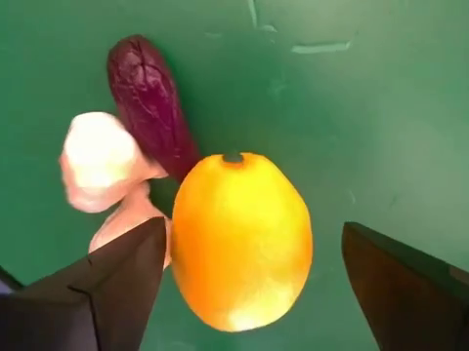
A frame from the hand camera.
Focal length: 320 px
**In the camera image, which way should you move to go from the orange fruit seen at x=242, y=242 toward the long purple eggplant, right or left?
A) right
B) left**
B)

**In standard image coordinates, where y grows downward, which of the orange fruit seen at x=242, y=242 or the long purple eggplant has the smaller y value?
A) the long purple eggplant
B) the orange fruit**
A)

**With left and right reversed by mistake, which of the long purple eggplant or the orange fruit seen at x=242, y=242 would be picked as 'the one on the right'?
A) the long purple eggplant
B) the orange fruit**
A)

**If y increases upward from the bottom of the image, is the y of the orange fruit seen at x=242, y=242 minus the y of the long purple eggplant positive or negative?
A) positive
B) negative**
B)

